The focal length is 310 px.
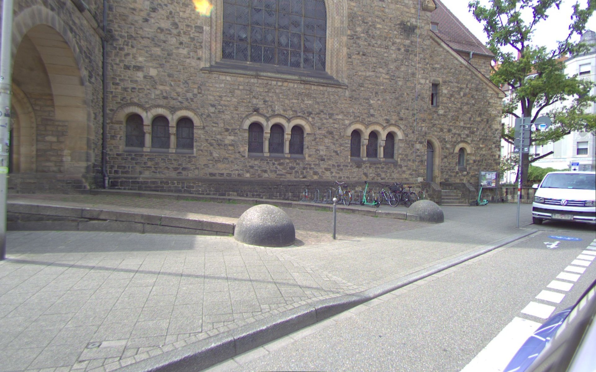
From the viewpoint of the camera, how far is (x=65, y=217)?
6410 mm

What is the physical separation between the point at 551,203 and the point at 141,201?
1359 cm

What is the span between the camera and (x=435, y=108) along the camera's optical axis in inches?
726

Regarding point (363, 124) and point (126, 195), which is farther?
point (363, 124)

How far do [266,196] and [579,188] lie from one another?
38.3ft

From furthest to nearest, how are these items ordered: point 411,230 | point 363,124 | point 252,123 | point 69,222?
point 363,124 → point 252,123 → point 411,230 → point 69,222

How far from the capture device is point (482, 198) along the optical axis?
17.1m

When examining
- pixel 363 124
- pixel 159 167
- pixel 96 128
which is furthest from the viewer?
pixel 363 124

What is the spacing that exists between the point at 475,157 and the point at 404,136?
240 inches

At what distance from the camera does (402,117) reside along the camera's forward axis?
54.5 ft

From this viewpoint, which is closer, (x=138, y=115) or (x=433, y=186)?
(x=138, y=115)

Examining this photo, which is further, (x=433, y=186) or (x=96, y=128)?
(x=433, y=186)

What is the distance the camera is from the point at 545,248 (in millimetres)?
7076

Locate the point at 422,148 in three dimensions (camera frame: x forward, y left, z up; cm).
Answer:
(1707, -712, 182)

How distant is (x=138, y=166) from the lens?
43.4ft

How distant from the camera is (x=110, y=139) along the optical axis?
509 inches

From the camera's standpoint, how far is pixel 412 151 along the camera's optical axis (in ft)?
55.4

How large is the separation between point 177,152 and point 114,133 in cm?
259

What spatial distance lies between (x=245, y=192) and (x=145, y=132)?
499 centimetres

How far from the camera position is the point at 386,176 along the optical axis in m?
16.5

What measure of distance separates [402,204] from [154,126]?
1221 cm

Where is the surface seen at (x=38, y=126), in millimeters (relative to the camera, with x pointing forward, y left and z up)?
(10759, 8920, 1902)

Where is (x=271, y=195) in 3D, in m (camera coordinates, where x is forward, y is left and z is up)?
(14.72, 1.07, -0.58)
